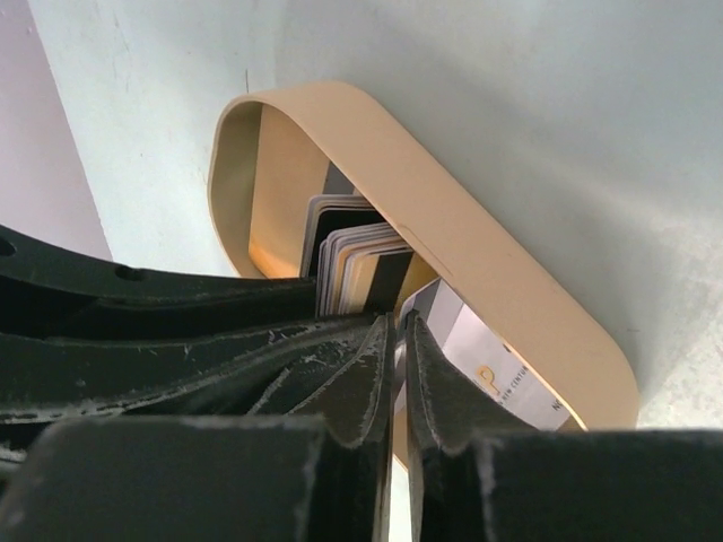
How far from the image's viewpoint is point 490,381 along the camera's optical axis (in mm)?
186

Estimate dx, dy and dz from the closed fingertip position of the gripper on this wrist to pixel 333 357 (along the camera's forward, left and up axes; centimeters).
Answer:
(1.1, 2.1, -1.1)

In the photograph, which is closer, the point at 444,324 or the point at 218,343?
the point at 218,343

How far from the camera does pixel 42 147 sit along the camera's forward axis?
47.0 centimetres

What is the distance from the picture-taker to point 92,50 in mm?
334

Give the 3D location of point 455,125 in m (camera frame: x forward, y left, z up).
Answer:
(0.167, -0.033, 0.051)

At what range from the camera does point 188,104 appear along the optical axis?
0.282 meters

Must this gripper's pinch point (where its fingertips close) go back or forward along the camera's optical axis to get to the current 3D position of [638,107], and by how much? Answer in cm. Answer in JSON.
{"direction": "back", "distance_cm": 2.4}

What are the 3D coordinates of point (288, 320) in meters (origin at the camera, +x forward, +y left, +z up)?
(0.172, 0.025, -0.017)

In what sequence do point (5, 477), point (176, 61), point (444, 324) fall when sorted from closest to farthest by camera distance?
point (5, 477) < point (444, 324) < point (176, 61)

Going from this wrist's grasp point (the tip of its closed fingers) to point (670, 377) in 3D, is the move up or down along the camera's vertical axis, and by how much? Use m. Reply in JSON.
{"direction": "down", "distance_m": 0.019}

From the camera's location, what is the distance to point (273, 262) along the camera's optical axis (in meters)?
0.220

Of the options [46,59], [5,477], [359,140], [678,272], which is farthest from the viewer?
[46,59]

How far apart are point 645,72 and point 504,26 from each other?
1.70 inches

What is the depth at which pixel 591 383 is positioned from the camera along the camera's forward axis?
5.51 inches

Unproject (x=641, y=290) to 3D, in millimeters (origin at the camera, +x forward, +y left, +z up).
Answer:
(146, -89, -6)

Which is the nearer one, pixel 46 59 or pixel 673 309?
pixel 673 309

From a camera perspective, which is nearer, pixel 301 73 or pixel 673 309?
pixel 673 309

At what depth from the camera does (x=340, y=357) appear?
16.1 centimetres

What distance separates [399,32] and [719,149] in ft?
0.349

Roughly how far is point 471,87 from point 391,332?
0.287 ft

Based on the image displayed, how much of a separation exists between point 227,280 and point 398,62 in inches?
3.79

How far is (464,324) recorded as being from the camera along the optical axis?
18.6cm

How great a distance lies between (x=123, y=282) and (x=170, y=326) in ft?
0.060

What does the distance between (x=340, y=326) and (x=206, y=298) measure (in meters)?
0.042

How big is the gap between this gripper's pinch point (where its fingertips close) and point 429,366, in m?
0.050

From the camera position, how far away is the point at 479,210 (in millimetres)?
166
